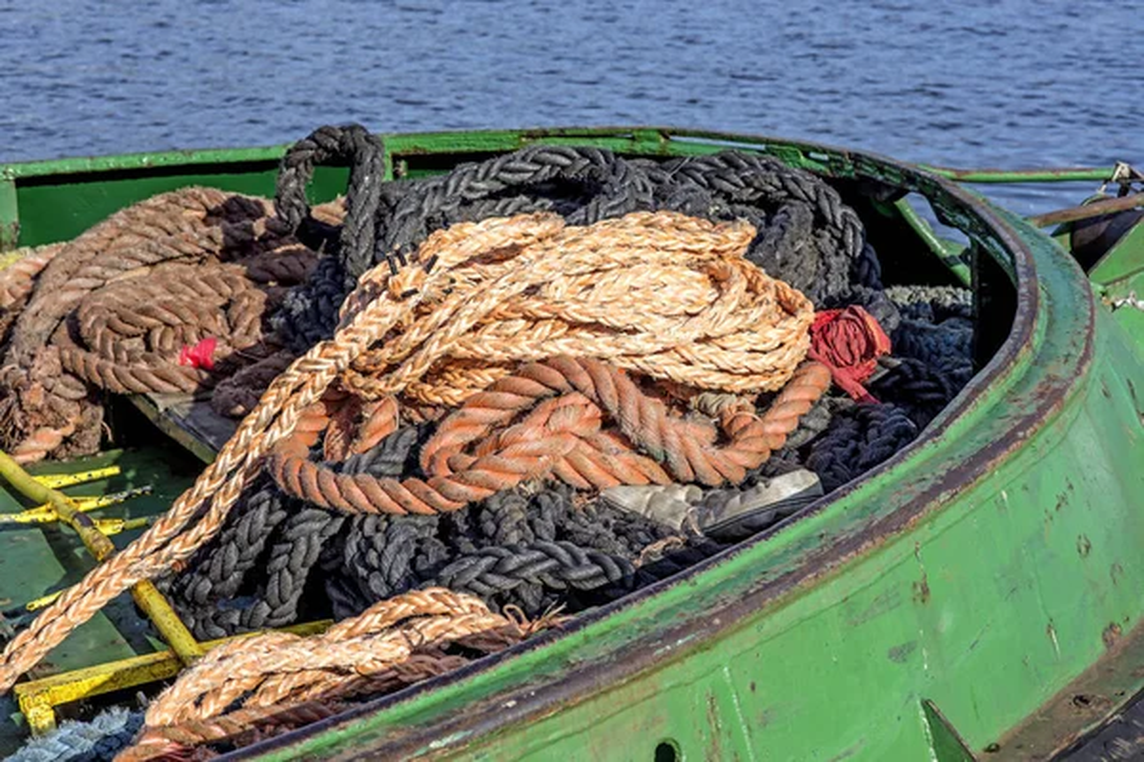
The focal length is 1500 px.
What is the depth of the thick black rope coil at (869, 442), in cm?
308.4
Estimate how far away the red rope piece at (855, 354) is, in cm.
341.0
